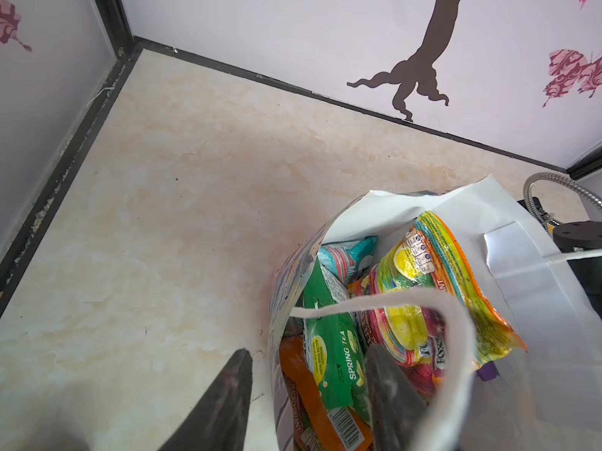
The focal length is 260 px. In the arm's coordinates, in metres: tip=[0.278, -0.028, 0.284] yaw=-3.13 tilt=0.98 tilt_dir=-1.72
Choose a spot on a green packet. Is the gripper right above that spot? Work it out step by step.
Green packet: at (335, 359)
Spot straight below the gripper: (284, 365)
Gap right in the picture ≈ 0.046 m
Gap up in the picture ≈ 0.003 m
Picture right, in the arm's axes = (cos(yaw), sin(yaw)) = (cos(-3.13), sin(-3.13)) = (-1.000, -0.012)
Picture up, in the arm's axes = (-sin(yaw), cos(yaw)) = (0.012, -1.000)
Move = gap right × picture right + gap up × picture up = 0.046 × (-1.000, -0.012) + 0.003 × (0.012, -1.000) = (-0.046, -0.004) m
Target = tip + move = (0.278, -0.028) + (-0.046, -0.004) = (0.232, -0.032) m
Distance to move = √((-0.046)² + (-0.004)²) = 0.046 m
Lined up (within 0.02 m)? 0.046 ≥ 0.02, so no
